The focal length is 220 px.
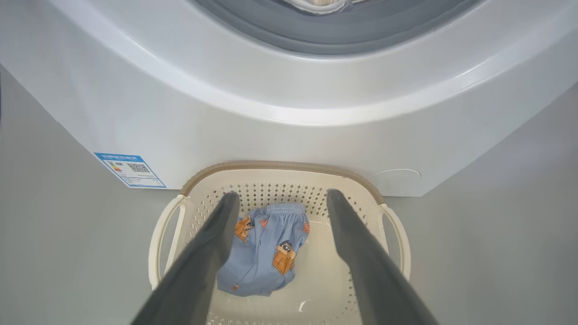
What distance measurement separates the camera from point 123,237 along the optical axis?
0.350 metres

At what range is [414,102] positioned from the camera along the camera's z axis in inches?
9.08

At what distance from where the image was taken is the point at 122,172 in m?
0.329

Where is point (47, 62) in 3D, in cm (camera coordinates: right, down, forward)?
(-20.7, -8.2, 17.6)

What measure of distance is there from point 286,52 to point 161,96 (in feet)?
0.418

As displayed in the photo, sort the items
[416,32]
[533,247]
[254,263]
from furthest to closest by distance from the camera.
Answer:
[533,247] > [254,263] > [416,32]

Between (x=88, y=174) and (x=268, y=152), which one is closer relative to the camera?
(x=268, y=152)

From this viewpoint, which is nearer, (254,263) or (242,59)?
(242,59)

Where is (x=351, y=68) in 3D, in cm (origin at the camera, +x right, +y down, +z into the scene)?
(6.0, -8.4, 21.1)

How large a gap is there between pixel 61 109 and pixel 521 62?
0.450 m

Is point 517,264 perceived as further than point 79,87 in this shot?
Yes

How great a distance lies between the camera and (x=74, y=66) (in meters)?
0.182

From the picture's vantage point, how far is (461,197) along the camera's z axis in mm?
445

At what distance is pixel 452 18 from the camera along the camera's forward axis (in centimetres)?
17.3

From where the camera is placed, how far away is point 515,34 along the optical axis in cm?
17.5

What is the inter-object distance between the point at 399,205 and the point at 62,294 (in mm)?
563

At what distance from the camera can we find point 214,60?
0.201m

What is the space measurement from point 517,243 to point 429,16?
1.558ft

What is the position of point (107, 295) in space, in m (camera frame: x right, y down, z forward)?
(-0.261, 0.199, 0.303)

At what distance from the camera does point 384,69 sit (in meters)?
0.212

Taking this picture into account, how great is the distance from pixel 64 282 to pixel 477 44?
58.4 cm

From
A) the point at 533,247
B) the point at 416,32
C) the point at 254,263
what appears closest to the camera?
the point at 416,32

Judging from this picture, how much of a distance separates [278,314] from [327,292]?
0.080m
